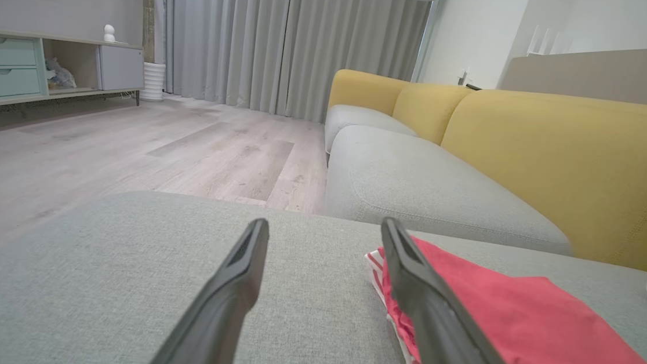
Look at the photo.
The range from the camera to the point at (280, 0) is 10.6 ft.
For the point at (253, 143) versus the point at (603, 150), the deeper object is the point at (253, 143).
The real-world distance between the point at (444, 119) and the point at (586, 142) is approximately 3.1 ft.
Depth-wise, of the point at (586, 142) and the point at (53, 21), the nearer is the point at (586, 142).
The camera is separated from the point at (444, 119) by 5.4 ft.
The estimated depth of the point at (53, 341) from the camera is 0.5 ft.
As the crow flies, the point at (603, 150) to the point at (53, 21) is 10.0 ft.
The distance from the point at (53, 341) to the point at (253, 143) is 6.6 ft.
